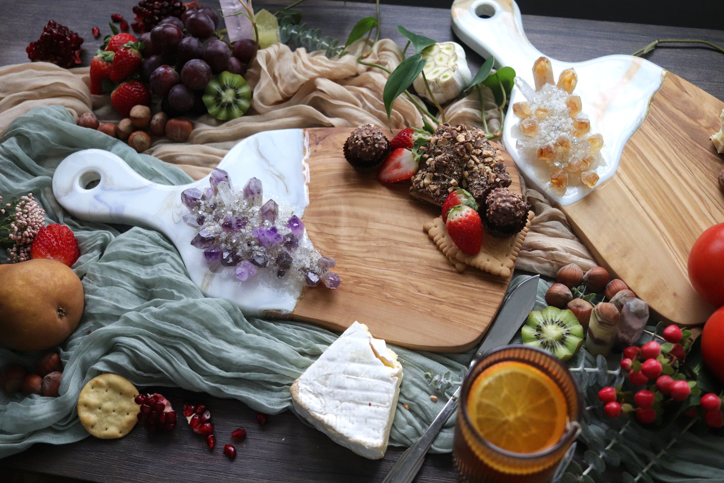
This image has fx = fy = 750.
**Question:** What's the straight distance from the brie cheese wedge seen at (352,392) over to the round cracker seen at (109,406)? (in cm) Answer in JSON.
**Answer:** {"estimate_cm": 18.3}

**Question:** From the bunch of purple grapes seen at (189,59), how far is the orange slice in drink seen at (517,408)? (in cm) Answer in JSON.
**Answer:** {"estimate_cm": 44.5}

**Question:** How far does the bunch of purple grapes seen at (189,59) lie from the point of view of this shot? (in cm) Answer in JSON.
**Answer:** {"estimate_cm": 70.3}

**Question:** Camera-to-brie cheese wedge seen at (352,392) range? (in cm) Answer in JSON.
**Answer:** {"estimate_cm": 53.8}

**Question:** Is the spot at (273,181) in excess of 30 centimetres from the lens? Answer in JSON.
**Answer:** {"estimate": true}

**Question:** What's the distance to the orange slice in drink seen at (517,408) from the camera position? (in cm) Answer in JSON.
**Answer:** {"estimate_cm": 47.2}

